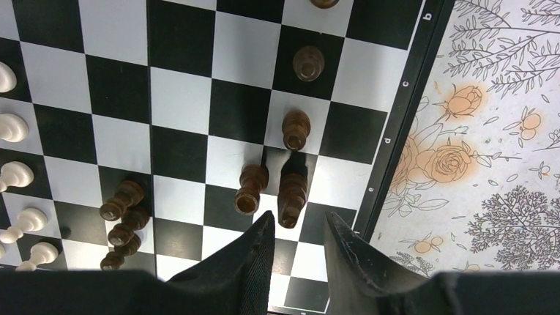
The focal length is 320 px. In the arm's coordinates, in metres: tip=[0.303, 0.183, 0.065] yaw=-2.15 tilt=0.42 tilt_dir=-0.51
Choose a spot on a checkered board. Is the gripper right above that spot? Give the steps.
Checkered board: pixel (155, 94)
Where the gripper would land: (300, 205)
Gap right in the picture ≈ -0.078 m
Gap up in the picture ≈ 0.049 m
Picture right, in the arm's axes = (cos(yaw), sin(yaw)) = (cos(-2.15), sin(-2.15)) = (-0.547, -0.837)
Picture up, in the arm's axes = (-sin(yaw), cos(yaw)) = (0.837, -0.547)
Move = gap right * picture right + gap up * picture up = -0.078 * (-0.547, -0.837) + 0.049 * (0.837, -0.547) = (0.084, 0.038) m
Goal = tip + move = (0.303, 0.183) + (0.084, 0.038) = (0.387, 0.221) m
Length of the move = sqrt(0.084^2 + 0.038^2) = 0.092 m
Lined up (within 0.02 m)? 0.092 >= 0.02, so no
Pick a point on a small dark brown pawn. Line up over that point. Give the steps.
Small dark brown pawn: pixel (308, 62)
Where the gripper would land: (300, 205)
Gap right in the picture ≈ 0.004 m
Gap up in the picture ≈ 0.067 m
Picture right, in the arm's axes = (cos(yaw), sin(yaw)) = (cos(-2.15), sin(-2.15)) = (-0.547, -0.837)
Picture up, in the arm's axes = (-sin(yaw), cos(yaw)) = (0.837, -0.547)
Move = gap right * picture right + gap up * picture up = 0.004 * (-0.547, -0.837) + 0.067 * (0.837, -0.547) = (0.054, -0.040) m
Goal = tip + move = (0.303, 0.183) + (0.054, -0.040) = (0.357, 0.143) m
Length of the move = sqrt(0.054^2 + (-0.040)^2) = 0.067 m
Already lined up (within 0.02 m)? 0.067 >= 0.02, so no
